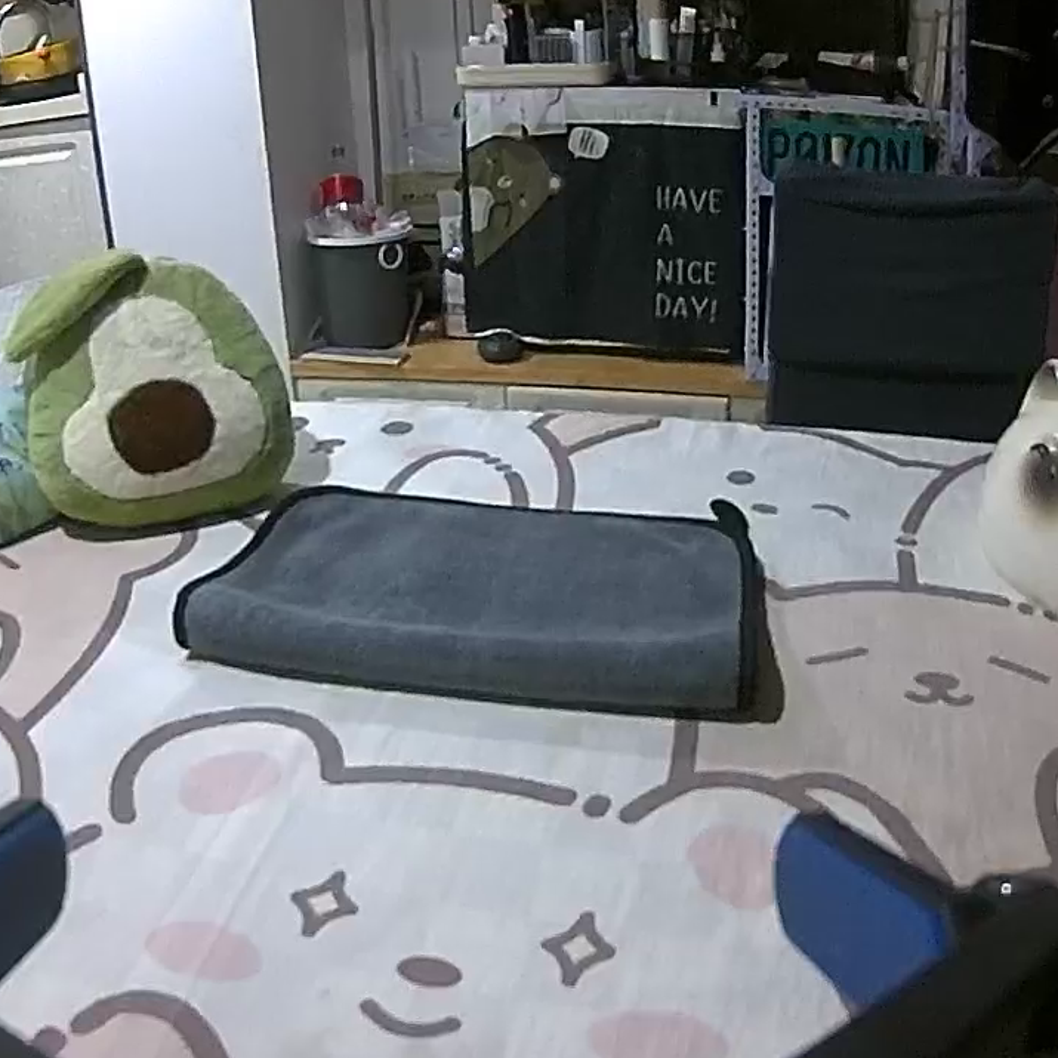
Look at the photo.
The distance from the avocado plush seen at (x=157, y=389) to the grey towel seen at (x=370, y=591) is 20.8 cm.
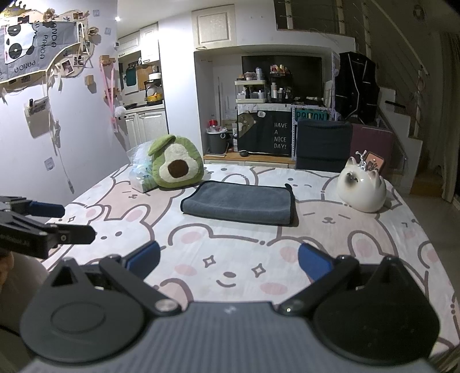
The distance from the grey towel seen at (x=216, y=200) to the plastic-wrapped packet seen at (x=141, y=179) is 27.9 cm.
